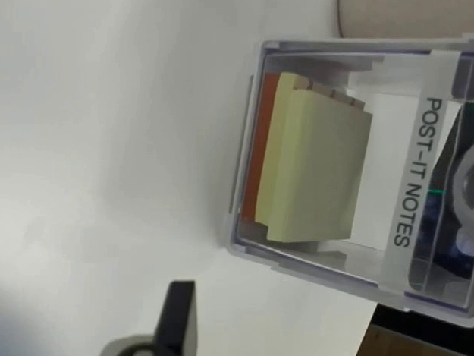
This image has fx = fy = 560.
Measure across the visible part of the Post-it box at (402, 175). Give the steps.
Actual span: about 11.3 cm
Endpoints: (381, 302), (425, 41)
Span in pixels = sqrt((425 - 381)^2 + (302 - 41)^2) = 265 px
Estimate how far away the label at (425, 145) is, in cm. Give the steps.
Actual span: about 10.3 cm
Endpoints: (393, 290), (447, 50)
Span in pixels = sqrt((447 - 393)^2 + (290 - 50)^2) = 246 px
Distance from the camera = focal length * actual span / span in pixels = 560 * 10.3 / 246 = 23.4 cm
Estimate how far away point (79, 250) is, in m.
0.228
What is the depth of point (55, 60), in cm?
20.2
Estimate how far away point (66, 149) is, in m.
0.214
